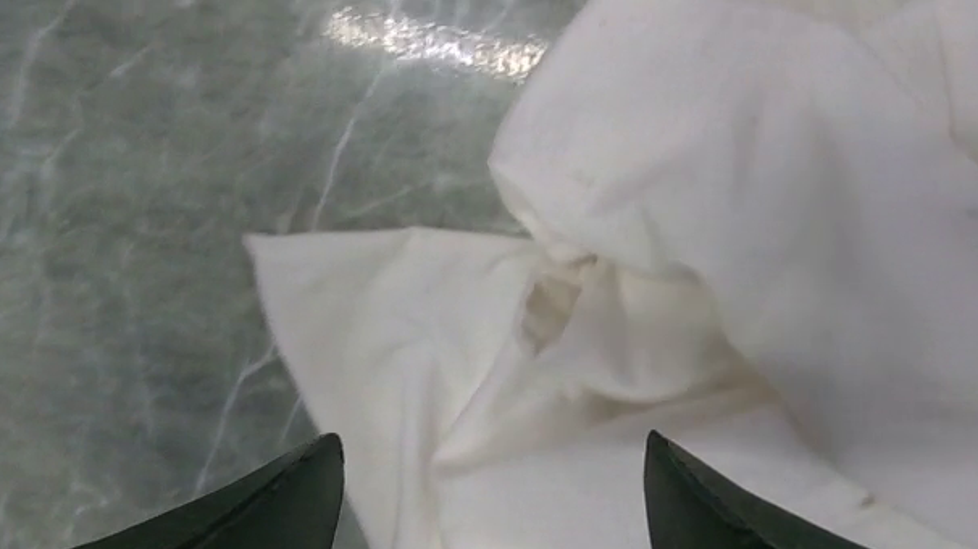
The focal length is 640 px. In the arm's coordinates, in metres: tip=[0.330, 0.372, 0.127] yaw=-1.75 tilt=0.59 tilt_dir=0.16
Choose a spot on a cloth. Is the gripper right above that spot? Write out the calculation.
Cloth: pixel (764, 268)
Spot straight below the gripper: (544, 363)
Offset right in the image ≈ 0.062 m
Offset up in the image ≈ 0.037 m
Image right, in the arm's axes = (cos(yaw), sin(yaw)) = (cos(-1.75), sin(-1.75)) = (-0.178, -0.984)
Image up, in the arm's axes = (-sin(yaw), cos(yaw)) = (0.984, -0.178)
Move = offset right × image right + offset up × image up = 0.062 × (-0.178, -0.984) + 0.037 × (0.984, -0.178) = (0.025, -0.068) m
Target = tip + move = (0.330, 0.372) + (0.025, -0.068) = (0.355, 0.304) m
Distance to move = √(0.025² + (-0.068)²) = 0.072 m
Lined up (within 0.02 m)? 0.072 ≥ 0.02, so no
